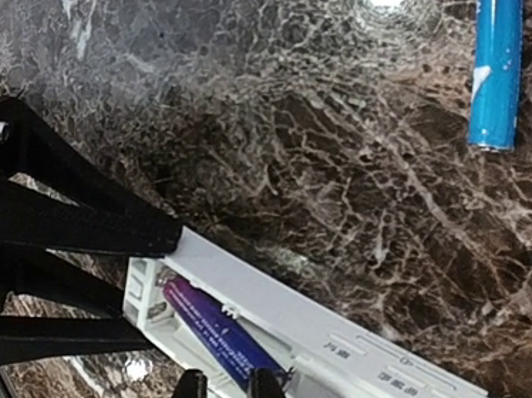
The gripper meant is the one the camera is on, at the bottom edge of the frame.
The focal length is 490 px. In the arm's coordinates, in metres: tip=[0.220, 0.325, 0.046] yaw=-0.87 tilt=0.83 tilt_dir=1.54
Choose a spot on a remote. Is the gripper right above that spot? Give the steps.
Remote: pixel (427, 397)
Spot straight below the gripper: (274, 365)
Offset right in the image ≈ 0.036 m
Offset up in the image ≈ -0.002 m
Image right, in the arm's axes = (cos(yaw), sin(yaw)) = (cos(-0.87), sin(-0.87)) = (0.645, -0.764)
Image up, in the arm's axes = (-sin(yaw), cos(yaw)) = (0.764, 0.645)
Move = offset right · image right + offset up · image up = 0.036 · (0.645, -0.764) + (-0.002) · (0.764, 0.645) = (0.022, -0.029) m
New position = tip + move = (0.220, 0.325) + (0.022, -0.029) = (0.242, 0.296) m
Distance to move = √(0.022² + (-0.029)²) = 0.036 m
Lined up (within 0.02 m)? 0.036 ≥ 0.02, so no
